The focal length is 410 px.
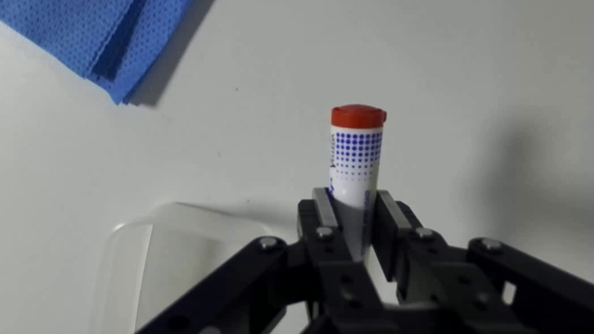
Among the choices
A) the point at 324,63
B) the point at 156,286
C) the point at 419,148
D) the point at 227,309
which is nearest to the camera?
the point at 227,309

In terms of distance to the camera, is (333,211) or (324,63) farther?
(324,63)

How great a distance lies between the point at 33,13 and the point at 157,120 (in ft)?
0.285

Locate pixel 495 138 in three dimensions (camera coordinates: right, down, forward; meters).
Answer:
(0.127, -0.019, 0.272)

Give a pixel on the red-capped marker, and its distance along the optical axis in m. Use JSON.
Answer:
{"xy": [357, 156], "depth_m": 0.155}

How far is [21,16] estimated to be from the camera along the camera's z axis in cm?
22.7

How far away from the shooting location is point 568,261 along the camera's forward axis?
30.4 cm

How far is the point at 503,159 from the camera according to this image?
27.7cm

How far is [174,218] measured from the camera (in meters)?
0.279

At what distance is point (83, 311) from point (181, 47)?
0.206 metres

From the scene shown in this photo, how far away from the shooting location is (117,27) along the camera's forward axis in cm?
23.0

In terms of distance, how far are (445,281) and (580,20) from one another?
22.8cm

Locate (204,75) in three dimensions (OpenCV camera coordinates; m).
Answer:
(-0.056, -0.056, 0.250)

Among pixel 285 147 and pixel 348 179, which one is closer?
pixel 348 179

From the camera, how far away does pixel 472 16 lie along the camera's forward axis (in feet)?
0.808

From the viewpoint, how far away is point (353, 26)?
24.5 centimetres

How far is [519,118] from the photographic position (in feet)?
0.881

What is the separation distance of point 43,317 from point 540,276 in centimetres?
32.4
